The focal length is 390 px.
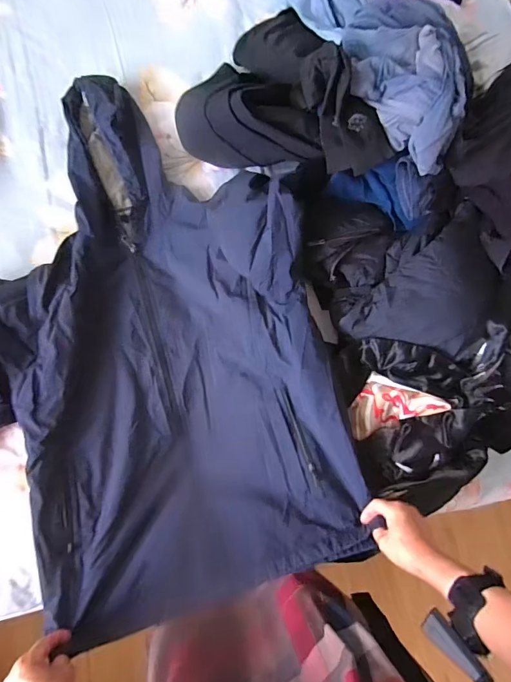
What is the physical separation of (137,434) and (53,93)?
65.8cm

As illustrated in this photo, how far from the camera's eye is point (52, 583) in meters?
0.537

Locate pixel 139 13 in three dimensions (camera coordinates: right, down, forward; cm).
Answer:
(-22.8, -64.6, 76.1)

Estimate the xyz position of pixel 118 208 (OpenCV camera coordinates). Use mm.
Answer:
(-248, -240, 702)

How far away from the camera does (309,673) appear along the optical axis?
492 mm

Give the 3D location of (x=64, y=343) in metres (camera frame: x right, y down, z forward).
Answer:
(-0.298, 0.003, 0.609)

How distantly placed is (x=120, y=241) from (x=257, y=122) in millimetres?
303

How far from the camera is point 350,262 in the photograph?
0.672 meters

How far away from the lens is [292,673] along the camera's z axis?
1.681 feet

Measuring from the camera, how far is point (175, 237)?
2.257ft

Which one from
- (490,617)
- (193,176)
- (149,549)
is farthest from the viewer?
(193,176)

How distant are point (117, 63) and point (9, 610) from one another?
0.989 meters

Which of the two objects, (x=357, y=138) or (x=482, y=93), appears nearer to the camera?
(x=357, y=138)

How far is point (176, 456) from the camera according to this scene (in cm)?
63.7

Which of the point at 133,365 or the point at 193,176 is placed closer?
the point at 133,365

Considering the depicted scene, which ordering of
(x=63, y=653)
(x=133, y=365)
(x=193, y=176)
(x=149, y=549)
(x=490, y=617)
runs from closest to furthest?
(x=490, y=617), (x=63, y=653), (x=149, y=549), (x=133, y=365), (x=193, y=176)

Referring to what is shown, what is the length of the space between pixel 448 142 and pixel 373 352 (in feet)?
1.171

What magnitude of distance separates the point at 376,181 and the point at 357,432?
42.3 cm

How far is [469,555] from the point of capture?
116.3 centimetres

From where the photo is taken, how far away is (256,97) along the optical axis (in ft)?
1.885

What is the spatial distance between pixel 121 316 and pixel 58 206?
0.811 feet

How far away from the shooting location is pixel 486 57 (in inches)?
28.07
